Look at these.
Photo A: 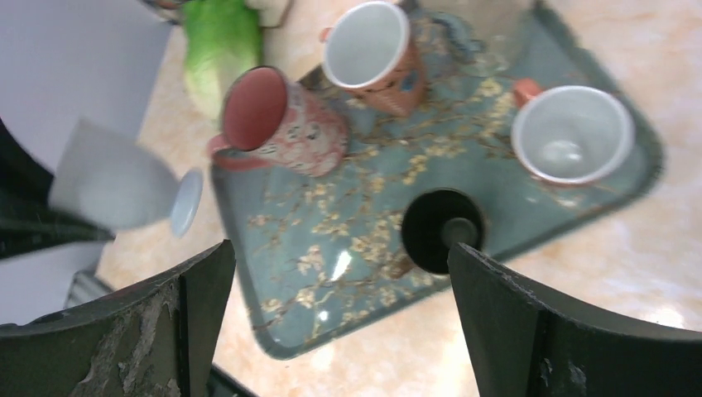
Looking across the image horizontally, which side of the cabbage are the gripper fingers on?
Right.
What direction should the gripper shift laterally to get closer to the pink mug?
Left.
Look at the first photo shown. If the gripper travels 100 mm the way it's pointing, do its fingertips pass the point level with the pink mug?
No.
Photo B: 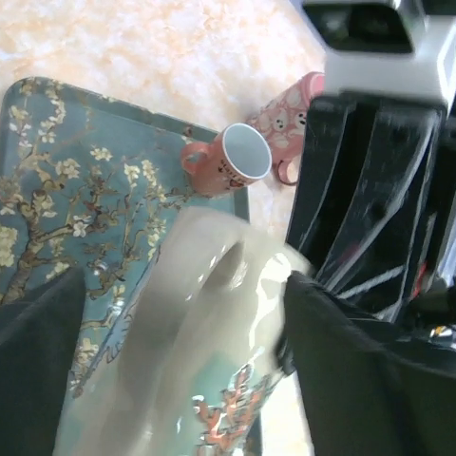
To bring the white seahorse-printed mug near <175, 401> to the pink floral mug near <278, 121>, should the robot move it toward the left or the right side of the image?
Right.
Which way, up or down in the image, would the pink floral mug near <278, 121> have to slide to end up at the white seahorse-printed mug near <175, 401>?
Down.
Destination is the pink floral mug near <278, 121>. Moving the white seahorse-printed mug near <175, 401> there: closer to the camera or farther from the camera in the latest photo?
Farther.
